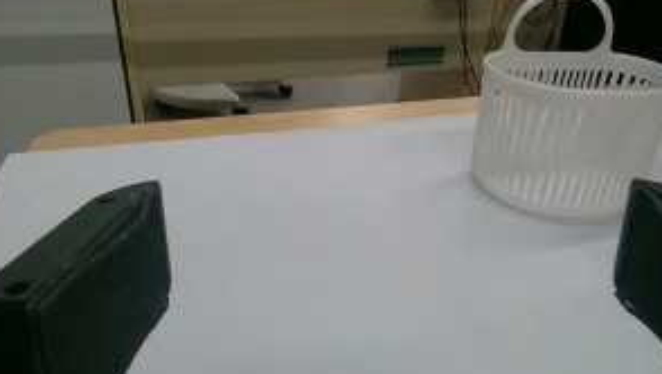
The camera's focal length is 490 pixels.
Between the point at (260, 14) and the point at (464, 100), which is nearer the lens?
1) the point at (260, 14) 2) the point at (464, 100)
2) the point at (464, 100)
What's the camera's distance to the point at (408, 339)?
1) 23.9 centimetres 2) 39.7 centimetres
1) 23.9 centimetres
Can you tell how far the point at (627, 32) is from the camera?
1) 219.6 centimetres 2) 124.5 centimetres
2) 124.5 centimetres
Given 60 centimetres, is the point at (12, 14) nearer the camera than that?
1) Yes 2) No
2) No
